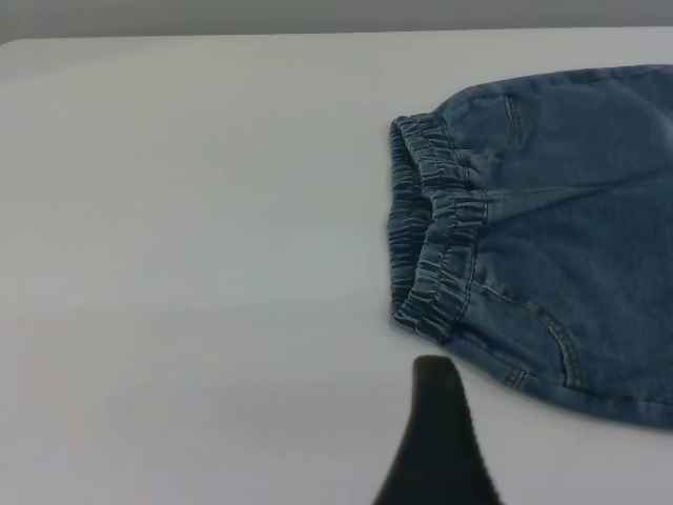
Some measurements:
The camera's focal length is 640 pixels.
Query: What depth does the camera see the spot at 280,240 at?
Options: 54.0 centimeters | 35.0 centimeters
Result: 54.0 centimeters
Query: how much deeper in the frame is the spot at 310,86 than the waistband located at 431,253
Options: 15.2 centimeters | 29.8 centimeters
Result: 15.2 centimeters
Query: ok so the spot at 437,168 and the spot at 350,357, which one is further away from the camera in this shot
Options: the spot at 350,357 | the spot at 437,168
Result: the spot at 437,168
